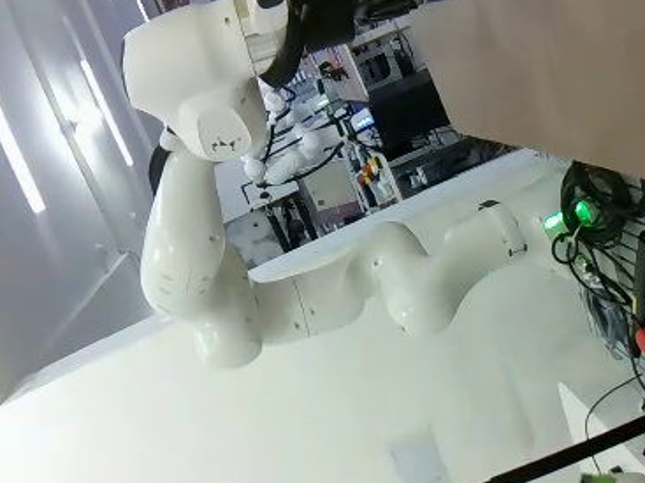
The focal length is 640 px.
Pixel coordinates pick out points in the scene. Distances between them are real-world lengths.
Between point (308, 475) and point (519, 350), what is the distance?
545 mm

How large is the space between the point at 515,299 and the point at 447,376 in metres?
0.221

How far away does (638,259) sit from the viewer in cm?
84.6

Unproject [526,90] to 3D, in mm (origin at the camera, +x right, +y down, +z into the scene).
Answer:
(282, -216, 851)

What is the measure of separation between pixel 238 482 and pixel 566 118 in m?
1.065

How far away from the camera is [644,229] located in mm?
867

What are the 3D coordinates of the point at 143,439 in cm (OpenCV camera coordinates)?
(-41.9, 45.2, 139.2)

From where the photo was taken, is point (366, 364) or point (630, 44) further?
point (366, 364)

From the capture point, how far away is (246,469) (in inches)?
54.27

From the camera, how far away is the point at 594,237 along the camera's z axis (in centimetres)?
96.8

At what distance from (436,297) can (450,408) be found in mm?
431

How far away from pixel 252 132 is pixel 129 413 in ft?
3.265

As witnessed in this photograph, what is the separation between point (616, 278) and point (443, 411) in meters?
0.513

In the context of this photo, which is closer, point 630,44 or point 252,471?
point 630,44

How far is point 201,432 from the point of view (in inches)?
54.19

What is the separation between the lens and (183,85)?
58.0 cm

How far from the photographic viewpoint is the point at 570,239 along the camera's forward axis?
3.459 ft

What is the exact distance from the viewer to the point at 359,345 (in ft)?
4.358

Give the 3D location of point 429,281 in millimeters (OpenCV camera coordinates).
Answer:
(171, 63, 1012)

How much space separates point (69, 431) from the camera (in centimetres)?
141.2

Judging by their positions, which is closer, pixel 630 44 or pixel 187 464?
pixel 630 44
